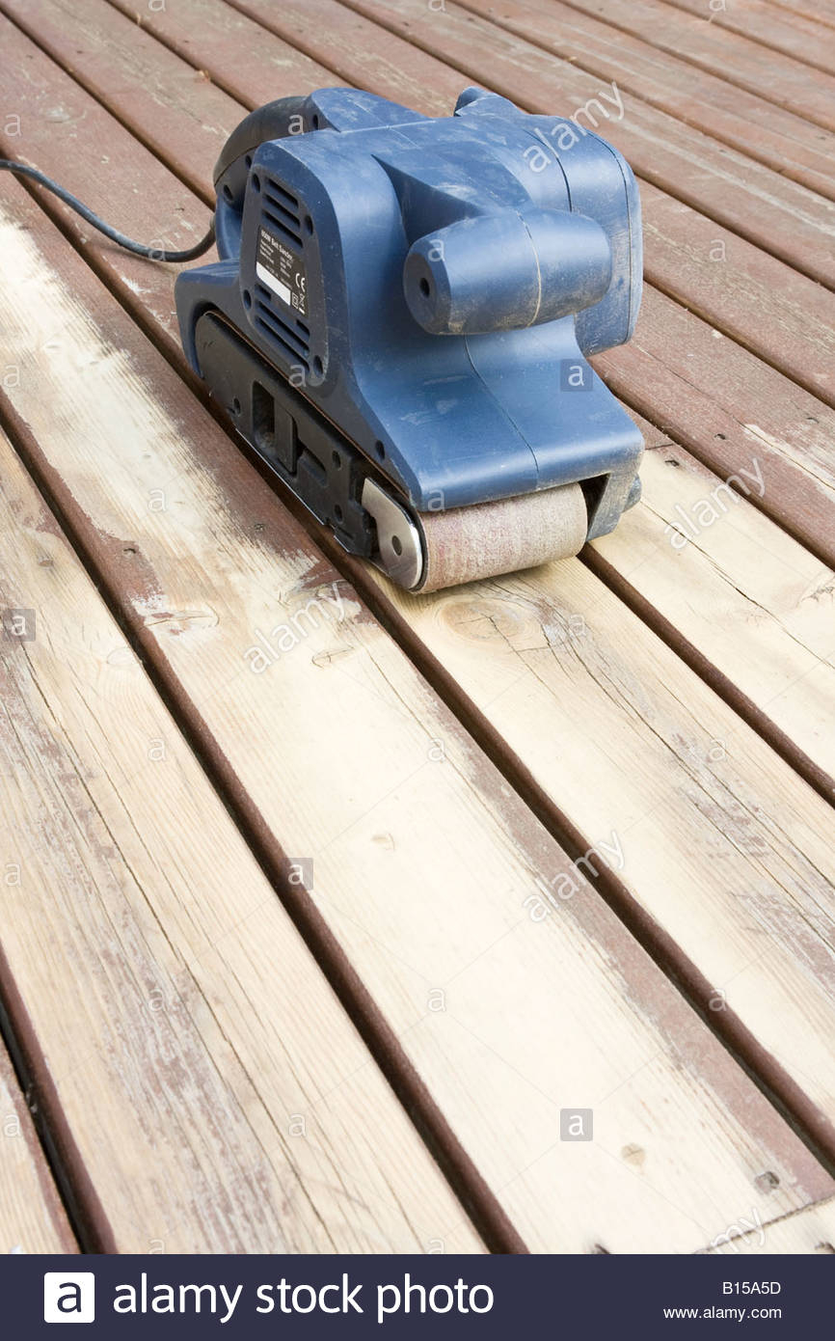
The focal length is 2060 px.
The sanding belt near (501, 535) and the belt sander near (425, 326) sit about 3.9 inches from each other.
